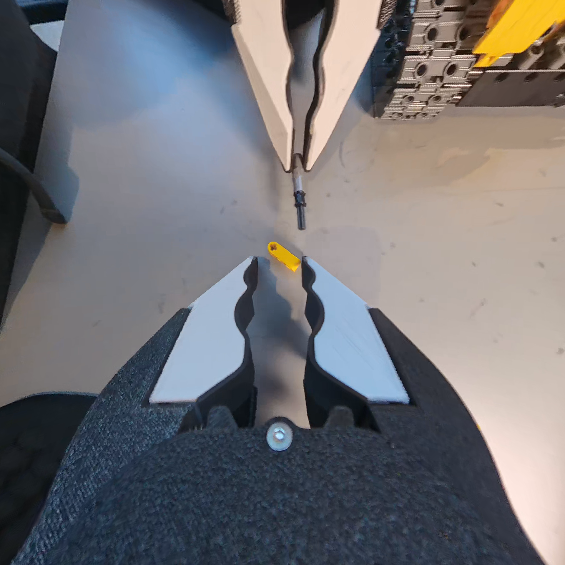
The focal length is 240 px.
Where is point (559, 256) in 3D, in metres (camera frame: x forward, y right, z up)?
(0.154, 0.181, 0.017)

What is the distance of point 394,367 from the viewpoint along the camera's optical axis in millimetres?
71

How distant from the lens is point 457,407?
6.1cm

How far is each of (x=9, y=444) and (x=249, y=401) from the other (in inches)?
5.13

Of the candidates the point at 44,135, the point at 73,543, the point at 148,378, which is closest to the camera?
the point at 73,543

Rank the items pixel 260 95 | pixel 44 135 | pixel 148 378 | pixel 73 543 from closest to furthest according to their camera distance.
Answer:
pixel 73 543 < pixel 148 378 < pixel 260 95 < pixel 44 135

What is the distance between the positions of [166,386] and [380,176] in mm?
172

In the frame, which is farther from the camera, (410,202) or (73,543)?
(410,202)

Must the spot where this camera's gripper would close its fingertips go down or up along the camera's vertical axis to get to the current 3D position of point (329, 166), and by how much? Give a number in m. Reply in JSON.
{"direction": "up", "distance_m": 0.065}

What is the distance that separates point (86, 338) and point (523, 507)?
28.7cm

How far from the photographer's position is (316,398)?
0.077 m

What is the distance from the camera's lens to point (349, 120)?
167 mm

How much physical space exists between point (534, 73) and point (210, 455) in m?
0.233

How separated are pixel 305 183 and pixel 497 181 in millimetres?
129

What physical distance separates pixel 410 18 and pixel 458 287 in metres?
0.148

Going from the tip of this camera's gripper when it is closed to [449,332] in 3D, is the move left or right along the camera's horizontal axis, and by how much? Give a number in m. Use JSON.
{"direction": "right", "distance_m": 0.107}

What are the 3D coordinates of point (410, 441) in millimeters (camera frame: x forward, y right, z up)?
(54, 29, -36)

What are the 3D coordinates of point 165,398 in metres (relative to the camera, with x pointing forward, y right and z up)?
(0.063, -0.031, -0.031)

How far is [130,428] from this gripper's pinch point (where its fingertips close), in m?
0.114

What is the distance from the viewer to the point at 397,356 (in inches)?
2.93

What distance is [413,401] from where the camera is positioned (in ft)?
0.205

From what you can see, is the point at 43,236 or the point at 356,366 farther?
the point at 43,236

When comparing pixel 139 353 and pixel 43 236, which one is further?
pixel 43 236

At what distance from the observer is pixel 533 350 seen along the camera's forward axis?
14.9 cm

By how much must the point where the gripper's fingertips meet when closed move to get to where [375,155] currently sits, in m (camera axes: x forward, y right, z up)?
(0.011, 0.064, 0.073)

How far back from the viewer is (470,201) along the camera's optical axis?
0.523ft

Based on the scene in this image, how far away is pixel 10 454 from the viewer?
129 mm
